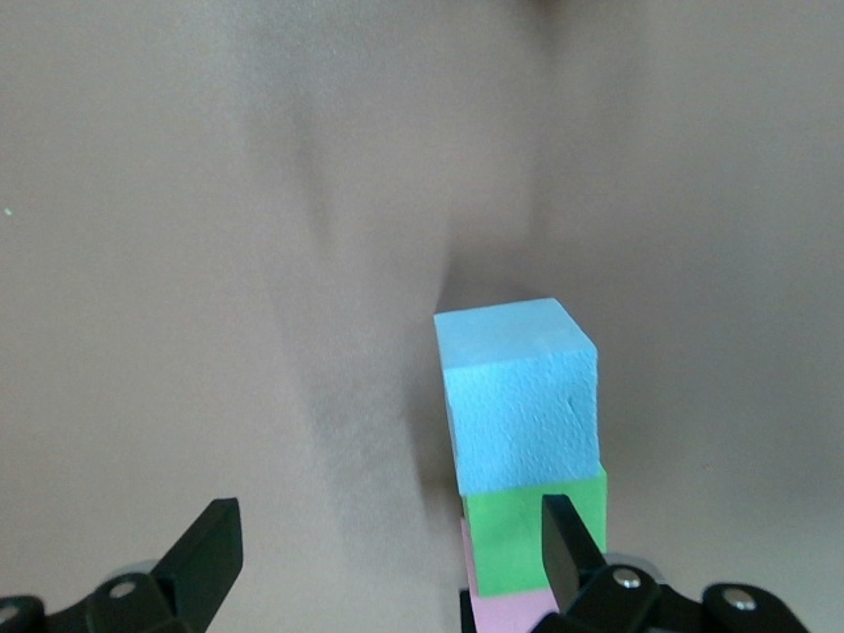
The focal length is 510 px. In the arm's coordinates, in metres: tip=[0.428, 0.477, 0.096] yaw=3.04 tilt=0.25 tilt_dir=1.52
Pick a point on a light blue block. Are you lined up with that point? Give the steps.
Light blue block: at (518, 394)
Spot straight below the gripper: (398, 371)
Error right in the image ≈ 0.043 m
Error up in the image ≈ 0.028 m, ignoring height (the point only appears below the landing spot because of the viewpoint)
Image right, in the arm's axes = (cos(yaw), sin(yaw)) = (cos(3.04), sin(3.04)) = (-0.995, 0.101)
Image up, in the arm's axes = (-sin(yaw), cos(yaw)) = (-0.101, -0.995)
Move = error right · image right + error up · image up = 0.043 · (-0.995, 0.101) + 0.028 · (-0.101, -0.995) = (-0.046, -0.024) m
Goal = tip + move = (0.428, 0.477) + (-0.046, -0.024) = (0.382, 0.453) m
Length of the move = √((-0.046)² + (-0.024)²) = 0.052 m
Lined up (within 0.02 m)? 0.052 ≥ 0.02, so no
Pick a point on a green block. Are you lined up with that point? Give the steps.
Green block: at (528, 528)
Spot straight below the gripper: (398, 371)
Error right in the image ≈ 0.049 m
Error up in the image ≈ -0.028 m
Image right, in the arm's axes = (cos(yaw), sin(yaw)) = (cos(3.04), sin(3.04)) = (-0.995, 0.101)
Image up, in the arm's axes = (-sin(yaw), cos(yaw)) = (-0.101, -0.995)
Move = error right · image right + error up · image up = 0.049 · (-0.995, 0.101) + (-0.028) · (-0.101, -0.995) = (-0.046, 0.033) m
Goal = tip + move = (0.428, 0.477) + (-0.046, 0.033) = (0.382, 0.510) m
Length of the move = √((-0.046)² + 0.033²) = 0.057 m
Lined up (within 0.02 m)? 0.057 ≥ 0.02, so no
